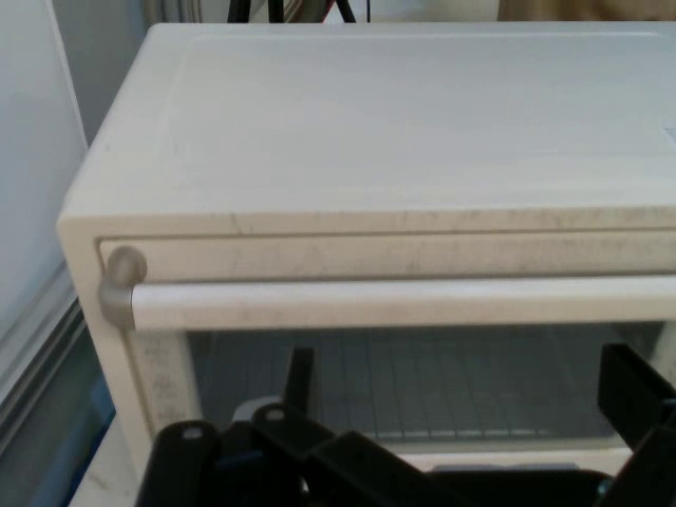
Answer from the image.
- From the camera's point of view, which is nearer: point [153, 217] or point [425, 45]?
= point [153, 217]
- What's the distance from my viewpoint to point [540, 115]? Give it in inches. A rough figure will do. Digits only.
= 19
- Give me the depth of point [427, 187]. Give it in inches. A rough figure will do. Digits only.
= 15
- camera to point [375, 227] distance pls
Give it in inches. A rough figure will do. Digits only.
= 15
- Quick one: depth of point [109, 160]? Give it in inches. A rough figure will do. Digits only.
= 16
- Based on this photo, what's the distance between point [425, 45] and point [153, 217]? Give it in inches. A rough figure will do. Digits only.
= 14
